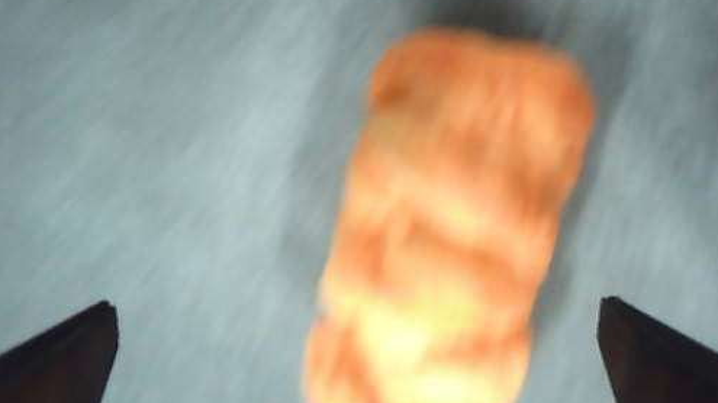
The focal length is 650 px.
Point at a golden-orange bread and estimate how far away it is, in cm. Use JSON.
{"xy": [469, 154], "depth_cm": 15.7}
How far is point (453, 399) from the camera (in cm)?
15.8
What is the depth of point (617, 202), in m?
0.186
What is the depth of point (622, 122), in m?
0.183
